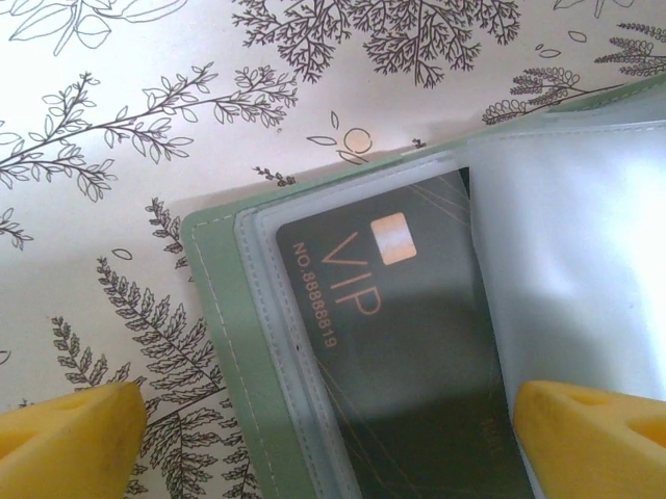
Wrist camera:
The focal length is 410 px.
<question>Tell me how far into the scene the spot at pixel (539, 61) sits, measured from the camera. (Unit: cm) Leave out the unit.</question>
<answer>11.5</answer>
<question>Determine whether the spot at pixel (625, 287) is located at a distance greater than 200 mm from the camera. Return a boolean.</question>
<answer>false</answer>
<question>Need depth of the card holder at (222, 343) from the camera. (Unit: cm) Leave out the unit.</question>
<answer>9.3</answer>
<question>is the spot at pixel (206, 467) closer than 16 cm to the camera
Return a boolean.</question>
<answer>true</answer>
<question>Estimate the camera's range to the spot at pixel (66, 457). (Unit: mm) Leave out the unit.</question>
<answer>64</answer>
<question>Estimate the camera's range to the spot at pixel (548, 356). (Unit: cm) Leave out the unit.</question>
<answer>9.2</answer>
